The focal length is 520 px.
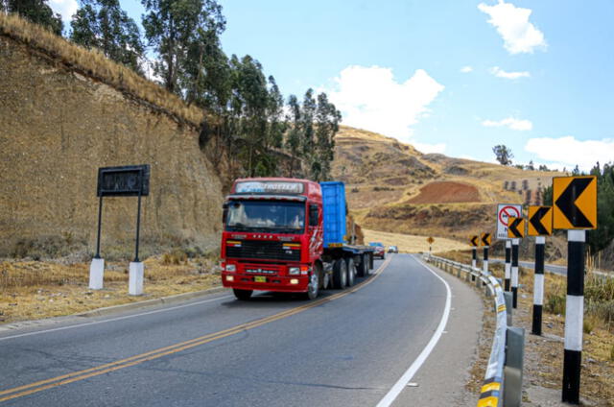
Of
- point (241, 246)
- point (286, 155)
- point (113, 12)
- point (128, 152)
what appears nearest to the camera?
point (241, 246)

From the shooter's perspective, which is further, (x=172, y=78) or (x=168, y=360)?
(x=172, y=78)

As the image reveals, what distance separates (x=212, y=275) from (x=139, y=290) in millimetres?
6601

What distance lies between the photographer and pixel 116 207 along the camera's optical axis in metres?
27.7

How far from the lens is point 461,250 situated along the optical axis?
2911 inches

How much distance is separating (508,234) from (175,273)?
1370 cm

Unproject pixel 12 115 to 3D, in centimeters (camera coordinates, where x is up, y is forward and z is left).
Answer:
(401, 2355, 1342)

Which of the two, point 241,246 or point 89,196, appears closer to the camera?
point 241,246

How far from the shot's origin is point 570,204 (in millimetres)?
6402

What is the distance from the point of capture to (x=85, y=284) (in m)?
17.2

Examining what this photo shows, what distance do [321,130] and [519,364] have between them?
6643 cm

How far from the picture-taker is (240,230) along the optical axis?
14688 millimetres

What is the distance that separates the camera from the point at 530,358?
869cm

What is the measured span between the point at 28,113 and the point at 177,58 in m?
14.9

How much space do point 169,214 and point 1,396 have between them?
86.4 ft

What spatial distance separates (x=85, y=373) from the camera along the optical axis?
6910 millimetres

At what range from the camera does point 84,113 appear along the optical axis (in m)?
27.5

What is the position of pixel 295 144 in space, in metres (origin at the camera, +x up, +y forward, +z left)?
(6.77, 59.22, 1.27)

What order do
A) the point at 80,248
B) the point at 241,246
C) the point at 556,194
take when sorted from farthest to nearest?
the point at 80,248, the point at 241,246, the point at 556,194

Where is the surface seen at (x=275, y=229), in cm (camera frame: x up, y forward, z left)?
(-75, 1460, 88)

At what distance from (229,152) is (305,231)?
103 feet

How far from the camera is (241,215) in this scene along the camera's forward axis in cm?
1484

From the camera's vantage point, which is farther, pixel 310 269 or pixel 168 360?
pixel 310 269
